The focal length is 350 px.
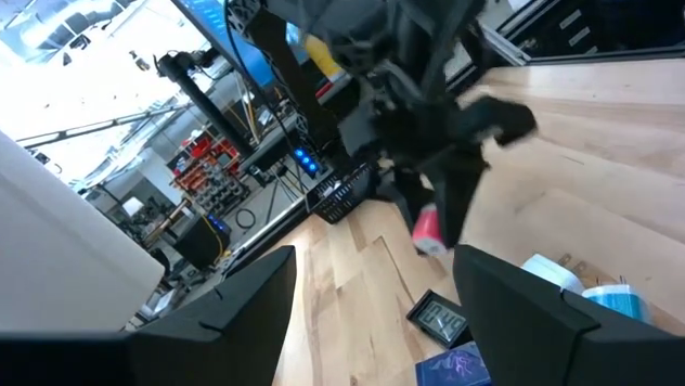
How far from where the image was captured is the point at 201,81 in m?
1.13

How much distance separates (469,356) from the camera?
23.6 cm

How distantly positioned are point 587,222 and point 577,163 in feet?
0.28

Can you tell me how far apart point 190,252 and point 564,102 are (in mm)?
4270

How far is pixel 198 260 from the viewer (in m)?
4.14

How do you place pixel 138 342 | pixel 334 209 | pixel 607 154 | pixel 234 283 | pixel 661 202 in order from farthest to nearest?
pixel 334 209
pixel 607 154
pixel 661 202
pixel 234 283
pixel 138 342

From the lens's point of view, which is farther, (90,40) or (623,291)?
(90,40)

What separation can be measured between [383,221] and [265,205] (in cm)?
397.2

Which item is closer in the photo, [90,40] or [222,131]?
[222,131]

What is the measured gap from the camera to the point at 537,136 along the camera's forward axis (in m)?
0.42

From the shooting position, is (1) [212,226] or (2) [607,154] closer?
(2) [607,154]

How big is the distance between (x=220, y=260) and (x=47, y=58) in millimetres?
2637

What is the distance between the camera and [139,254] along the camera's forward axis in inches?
14.67

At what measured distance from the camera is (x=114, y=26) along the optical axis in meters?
3.53

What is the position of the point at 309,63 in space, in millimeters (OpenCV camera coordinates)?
(-106, -412, 1119)

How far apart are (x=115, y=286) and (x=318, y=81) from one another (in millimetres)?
923

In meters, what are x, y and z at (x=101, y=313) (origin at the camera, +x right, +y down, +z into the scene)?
(-0.213, 0.107, 0.306)

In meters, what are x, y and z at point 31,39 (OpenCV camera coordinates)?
(-2.799, -1.382, 3.161)

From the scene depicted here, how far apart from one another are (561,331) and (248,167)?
3.718ft

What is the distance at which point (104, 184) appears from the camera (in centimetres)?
386.3

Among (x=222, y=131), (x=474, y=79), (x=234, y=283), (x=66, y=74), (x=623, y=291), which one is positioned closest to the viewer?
(x=234, y=283)

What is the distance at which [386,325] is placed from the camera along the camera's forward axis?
0.34 m

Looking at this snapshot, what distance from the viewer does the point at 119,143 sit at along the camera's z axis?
3.86 metres
